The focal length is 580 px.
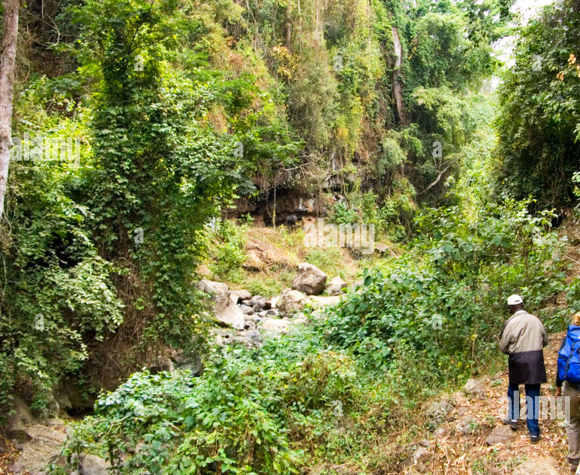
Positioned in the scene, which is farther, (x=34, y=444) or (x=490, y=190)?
(x=490, y=190)

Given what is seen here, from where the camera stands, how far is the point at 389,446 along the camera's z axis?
7088mm

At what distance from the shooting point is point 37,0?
19.8 metres

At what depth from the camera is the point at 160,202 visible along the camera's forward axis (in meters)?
12.7

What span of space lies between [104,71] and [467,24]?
25.5 ft

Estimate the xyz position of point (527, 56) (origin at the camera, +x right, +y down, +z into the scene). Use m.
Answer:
(6.20, -4.70, 14.98)

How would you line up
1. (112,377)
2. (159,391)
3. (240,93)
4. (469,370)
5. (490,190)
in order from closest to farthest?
1. (159,391)
2. (469,370)
3. (112,377)
4. (240,93)
5. (490,190)

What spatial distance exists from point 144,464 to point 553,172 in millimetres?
13234

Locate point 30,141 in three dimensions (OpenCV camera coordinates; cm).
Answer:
(-446, -164, 1058)

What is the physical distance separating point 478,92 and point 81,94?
2772 centimetres

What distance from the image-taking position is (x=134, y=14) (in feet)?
39.8

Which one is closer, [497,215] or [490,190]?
[497,215]

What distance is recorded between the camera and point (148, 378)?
306 inches

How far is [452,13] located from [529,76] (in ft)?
64.4

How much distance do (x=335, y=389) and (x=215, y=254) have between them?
1298cm

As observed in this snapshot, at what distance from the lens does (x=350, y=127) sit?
28.8m

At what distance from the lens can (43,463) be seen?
29.9 ft

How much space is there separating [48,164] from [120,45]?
3.10m

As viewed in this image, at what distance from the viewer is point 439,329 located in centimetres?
932

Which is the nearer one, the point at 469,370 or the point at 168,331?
the point at 469,370

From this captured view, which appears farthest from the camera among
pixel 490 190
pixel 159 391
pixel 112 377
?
pixel 490 190

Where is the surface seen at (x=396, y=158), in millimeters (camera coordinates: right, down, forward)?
(5685, -4189, 30828)

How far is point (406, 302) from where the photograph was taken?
416 inches
